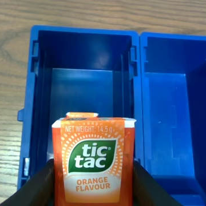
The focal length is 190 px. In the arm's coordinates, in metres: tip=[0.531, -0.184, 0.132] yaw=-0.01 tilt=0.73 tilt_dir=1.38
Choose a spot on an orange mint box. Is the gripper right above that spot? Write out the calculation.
Orange mint box: at (94, 163)
Where the gripper would land: (90, 172)
Gap right in the picture ≈ 0.000 m
Gap up in the picture ≈ 0.006 m
Picture right, in the arm's axes = (cos(yaw), sin(yaw)) = (cos(-0.01), sin(-0.01)) = (1.000, -0.010)
Picture up, in the arm's axes = (-sin(yaw), cos(yaw)) = (0.010, 1.000)
Move = gap right × picture right + gap up × picture up = 0.000 × (1.000, -0.010) + 0.006 × (0.010, 1.000) = (0.000, 0.006) m
New position = tip + move = (0.531, -0.184) + (0.000, 0.006) = (0.531, -0.178) m
Distance to move = √(0.000² + 0.006²) = 0.006 m
Lined up (within 0.02 m)? 0.006 < 0.02, so yes
